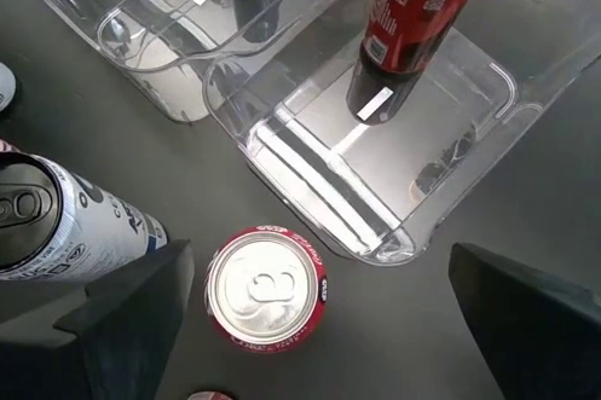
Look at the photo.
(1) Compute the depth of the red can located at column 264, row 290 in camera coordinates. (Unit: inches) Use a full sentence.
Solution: Measured from the camera, the red can located at column 264, row 290 is 7.6 inches away.
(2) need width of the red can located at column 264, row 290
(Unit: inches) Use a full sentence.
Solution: The width of the red can located at column 264, row 290 is 2.4 inches.
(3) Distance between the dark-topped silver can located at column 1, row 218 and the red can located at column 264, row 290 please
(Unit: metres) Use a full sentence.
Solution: The distance of the dark-topped silver can located at column 1, row 218 from the red can located at column 264, row 290 is about 0.121 metres.
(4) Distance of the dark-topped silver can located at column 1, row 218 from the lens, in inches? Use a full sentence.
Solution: Along the camera's viewing axis, the dark-topped silver can located at column 1, row 218 is 6.6 inches out.
